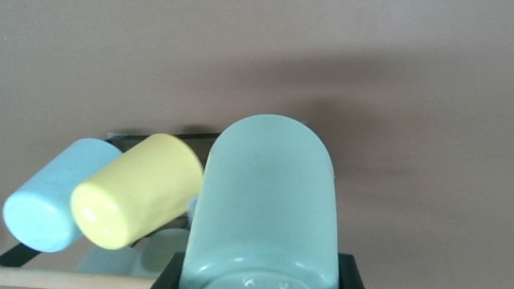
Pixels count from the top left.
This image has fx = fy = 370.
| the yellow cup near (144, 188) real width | 0.066 m. |
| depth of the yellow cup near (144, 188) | 0.285 m. |
